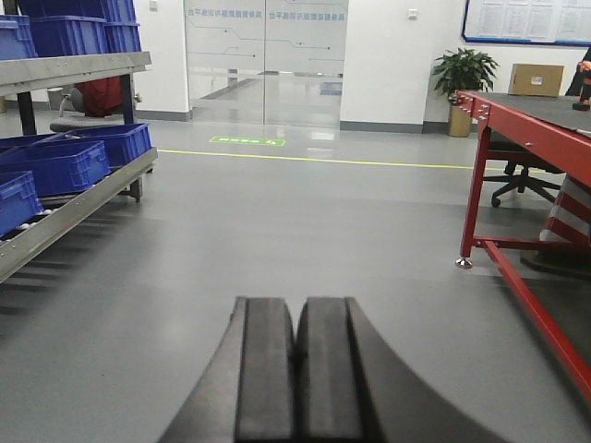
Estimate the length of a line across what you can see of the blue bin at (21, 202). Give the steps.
Physical span ≈ 18.9 cm
Opposite edges: (21, 172), (21, 223)
Span in pixels = 223 - 172 = 51 px
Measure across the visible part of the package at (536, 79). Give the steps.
Physical span ≈ 24.2 cm
Opposite edges: (511, 78), (561, 81)
Span in pixels = sqrt((561 - 511)^2 + (81 - 78)^2) = 50 px
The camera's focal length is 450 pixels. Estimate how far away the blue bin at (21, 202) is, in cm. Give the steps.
Distance = focal length * physical span / span in pixels = 450 * 18.9 / 51 = 166.8 cm
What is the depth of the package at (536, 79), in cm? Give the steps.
Distance = focal length * physical span / span in pixels = 450 * 24.2 / 50 = 217.8 cm
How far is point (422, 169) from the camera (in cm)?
370.9
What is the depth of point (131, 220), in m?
2.61
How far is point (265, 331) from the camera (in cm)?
10.1
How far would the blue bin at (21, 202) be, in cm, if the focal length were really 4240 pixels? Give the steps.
Distance = focal length * physical span / span in pixels = 4240 * 18.9 / 51 = 1571.3 cm
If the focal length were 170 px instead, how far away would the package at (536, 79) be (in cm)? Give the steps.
Distance = focal length * physical span / span in pixels = 170 * 24.2 / 50 = 82.3 cm
